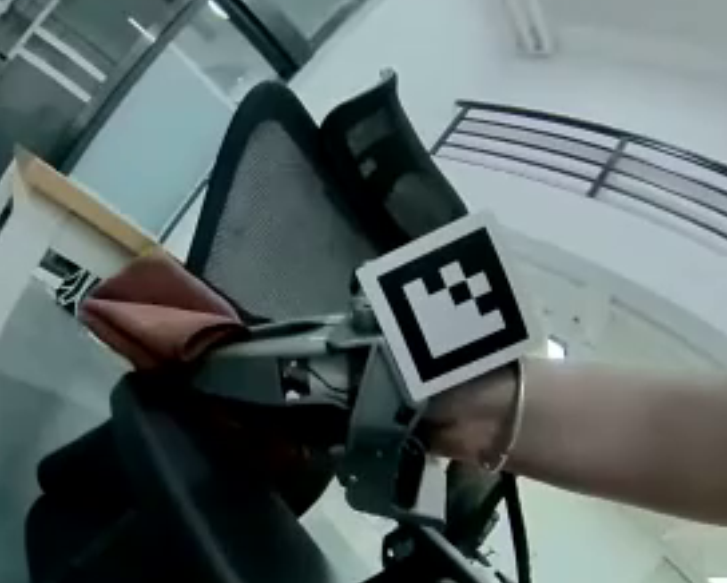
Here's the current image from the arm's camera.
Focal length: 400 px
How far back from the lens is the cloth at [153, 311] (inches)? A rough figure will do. 9in
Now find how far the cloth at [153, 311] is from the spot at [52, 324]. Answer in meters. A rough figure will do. 2.17m
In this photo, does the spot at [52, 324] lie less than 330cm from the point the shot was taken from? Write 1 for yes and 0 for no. 1
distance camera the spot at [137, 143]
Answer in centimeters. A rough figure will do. 262cm
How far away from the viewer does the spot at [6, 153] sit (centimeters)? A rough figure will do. 199cm
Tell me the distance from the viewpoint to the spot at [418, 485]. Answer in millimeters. 219mm
